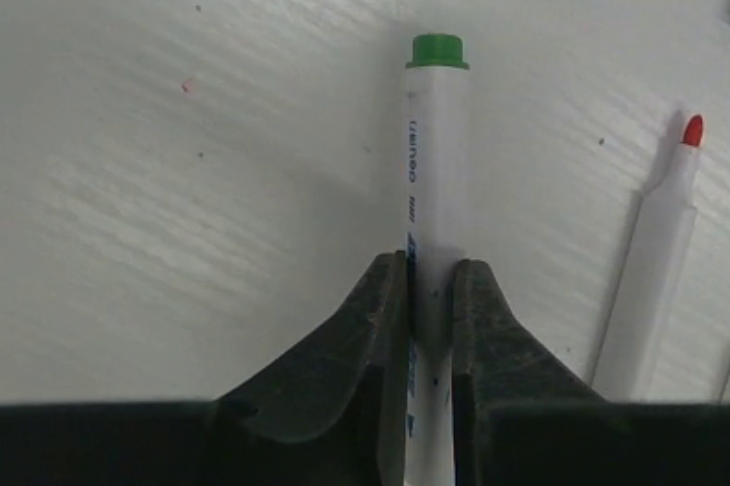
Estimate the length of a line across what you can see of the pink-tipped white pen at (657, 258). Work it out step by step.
Physical size ≈ 1.3 cm
Opposite edges: (629, 251), (682, 265)
Size in the image = √((682 − 629)² + (265 − 251)²) = 55 px
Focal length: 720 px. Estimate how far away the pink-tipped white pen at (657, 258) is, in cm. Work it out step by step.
Depth = focal length × physical size / size in the image = 720 × 1.3 / 55 = 17.0 cm
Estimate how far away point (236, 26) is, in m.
0.15
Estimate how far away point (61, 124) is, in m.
0.15
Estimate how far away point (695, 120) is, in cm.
16.0
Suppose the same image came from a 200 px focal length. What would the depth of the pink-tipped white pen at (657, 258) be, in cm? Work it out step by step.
Depth = focal length × physical size / size in the image = 200 × 1.3 / 55 = 4.7 cm
